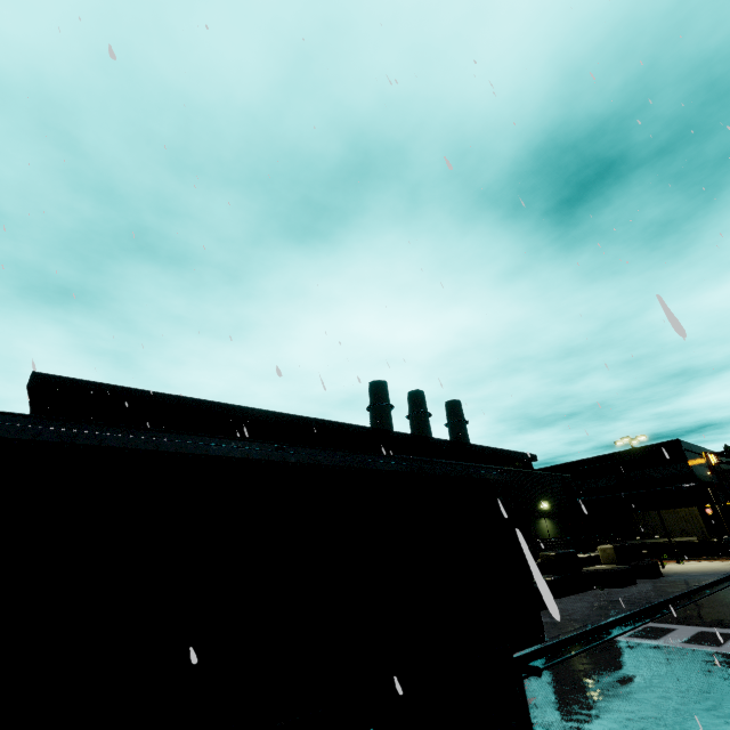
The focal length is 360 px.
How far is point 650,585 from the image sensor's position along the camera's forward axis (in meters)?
18.4

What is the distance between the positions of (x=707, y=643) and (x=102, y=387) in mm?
24178

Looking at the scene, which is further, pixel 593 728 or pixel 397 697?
pixel 593 728

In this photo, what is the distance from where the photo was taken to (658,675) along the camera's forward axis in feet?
25.4

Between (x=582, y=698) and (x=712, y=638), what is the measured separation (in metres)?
6.43

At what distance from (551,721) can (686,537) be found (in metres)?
38.5

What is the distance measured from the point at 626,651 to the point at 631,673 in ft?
6.13

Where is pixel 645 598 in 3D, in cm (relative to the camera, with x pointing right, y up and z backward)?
(1161, -967, -1513)

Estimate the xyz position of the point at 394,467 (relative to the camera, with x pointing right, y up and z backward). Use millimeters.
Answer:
(452, -1587, -5676)

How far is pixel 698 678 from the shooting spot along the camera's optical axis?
7.49 m

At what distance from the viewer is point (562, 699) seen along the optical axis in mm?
6941

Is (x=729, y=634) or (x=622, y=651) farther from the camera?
(x=729, y=634)

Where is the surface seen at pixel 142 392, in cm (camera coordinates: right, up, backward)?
(-1147, -144, -1878)

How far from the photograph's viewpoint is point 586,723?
6000mm

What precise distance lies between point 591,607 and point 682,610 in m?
3.21

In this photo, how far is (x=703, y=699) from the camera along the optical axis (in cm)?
654

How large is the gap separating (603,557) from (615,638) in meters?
13.5

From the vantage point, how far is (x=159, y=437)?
393 cm

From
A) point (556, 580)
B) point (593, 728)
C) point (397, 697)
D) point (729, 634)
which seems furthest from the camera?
point (556, 580)

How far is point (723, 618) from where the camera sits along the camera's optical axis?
39.7ft

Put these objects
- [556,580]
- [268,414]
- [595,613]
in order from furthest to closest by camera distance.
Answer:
[268,414] → [556,580] → [595,613]

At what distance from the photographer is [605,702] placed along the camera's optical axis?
672 cm
